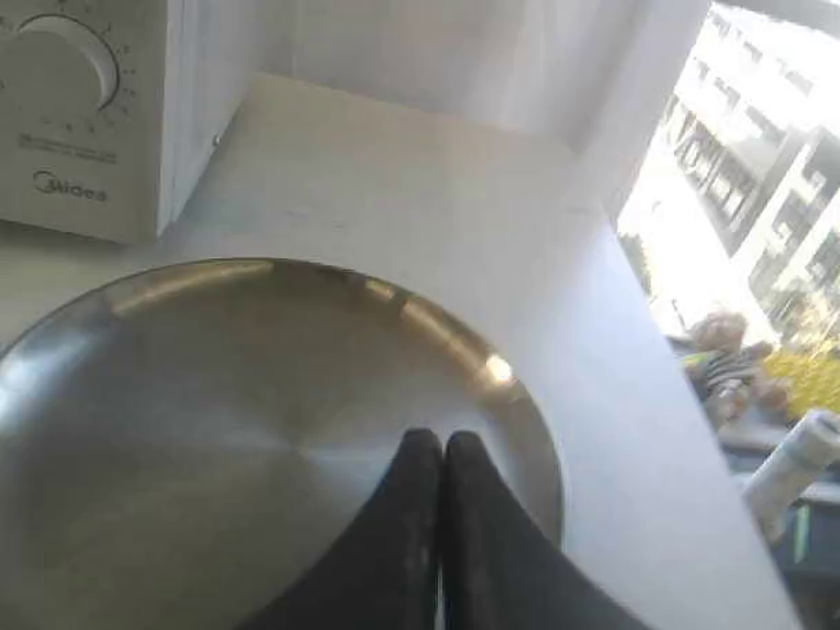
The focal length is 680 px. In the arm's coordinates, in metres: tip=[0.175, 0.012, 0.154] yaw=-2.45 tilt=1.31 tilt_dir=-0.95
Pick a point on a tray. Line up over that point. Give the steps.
Tray: pixel (206, 413)
Spot straight below the gripper: below the picture
Gap right in the picture: about -0.068 m
Gap up in the picture: about 0.148 m
Picture right, in the arm's axes = (cos(yaw), sin(yaw)) = (cos(-2.45), sin(-2.45)) = (-0.770, -0.638)
Picture up, in the arm's axes = (-sin(yaw), cos(yaw)) = (0.638, -0.770)
Move = gap right * picture right + gap up * picture up = -0.068 * (-0.770, -0.638) + 0.148 * (0.638, -0.770) = (0.147, -0.071) m
Goal = tip + move = (0.175, 0.012) + (0.147, -0.071) = (0.322, -0.059) m
Distance to move = sqrt(0.147^2 + (-0.071)^2) = 0.163 m
Lined up to begin with (within 0.02 m)? 0.163 >= 0.02, so no
